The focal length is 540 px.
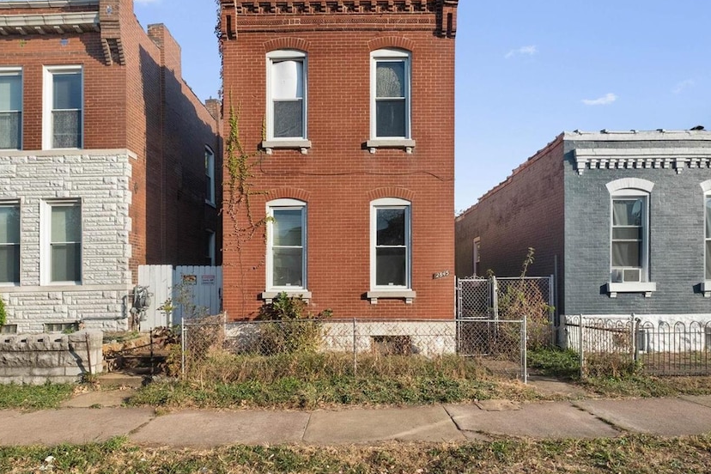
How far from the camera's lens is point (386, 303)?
38.2 feet

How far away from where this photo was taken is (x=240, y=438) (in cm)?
638

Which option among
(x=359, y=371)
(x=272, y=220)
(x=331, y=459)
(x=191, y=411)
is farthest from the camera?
(x=272, y=220)

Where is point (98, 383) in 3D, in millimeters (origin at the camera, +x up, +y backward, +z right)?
(-2511, -9059, -4412)

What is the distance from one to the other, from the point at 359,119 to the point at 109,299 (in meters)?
6.98

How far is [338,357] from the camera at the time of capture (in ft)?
30.3

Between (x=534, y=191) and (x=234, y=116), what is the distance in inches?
317

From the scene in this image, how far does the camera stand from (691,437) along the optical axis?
20.9 ft

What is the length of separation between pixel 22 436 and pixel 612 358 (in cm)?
910

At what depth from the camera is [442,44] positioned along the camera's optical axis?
11975 mm

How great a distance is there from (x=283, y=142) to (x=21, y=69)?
6675 millimetres

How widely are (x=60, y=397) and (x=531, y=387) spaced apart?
24.7ft

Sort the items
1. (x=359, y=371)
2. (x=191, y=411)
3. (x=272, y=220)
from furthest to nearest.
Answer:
(x=272, y=220) > (x=359, y=371) > (x=191, y=411)

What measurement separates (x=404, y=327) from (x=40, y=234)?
856 cm

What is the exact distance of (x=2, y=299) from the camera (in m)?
12.1

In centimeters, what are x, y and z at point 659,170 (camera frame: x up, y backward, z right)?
(151, -1268, 692)

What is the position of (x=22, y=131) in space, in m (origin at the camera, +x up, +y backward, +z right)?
(2.47, -12.46, -7.82)

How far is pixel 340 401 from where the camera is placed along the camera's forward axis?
789 centimetres

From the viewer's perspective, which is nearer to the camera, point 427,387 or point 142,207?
point 427,387

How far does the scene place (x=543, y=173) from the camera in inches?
551

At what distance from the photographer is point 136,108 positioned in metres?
13.1

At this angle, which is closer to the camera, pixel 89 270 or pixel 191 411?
pixel 191 411

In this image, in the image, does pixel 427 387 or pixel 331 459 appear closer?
pixel 331 459
